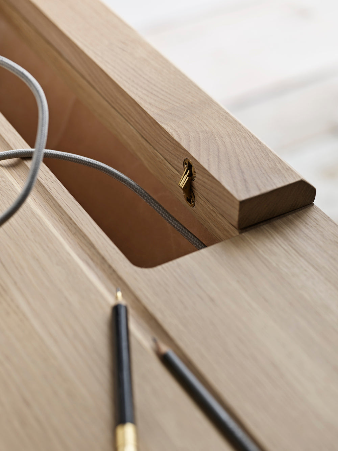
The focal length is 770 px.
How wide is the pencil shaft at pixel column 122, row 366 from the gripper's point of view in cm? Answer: 0.8
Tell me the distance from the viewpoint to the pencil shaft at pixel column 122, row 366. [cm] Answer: 38.3
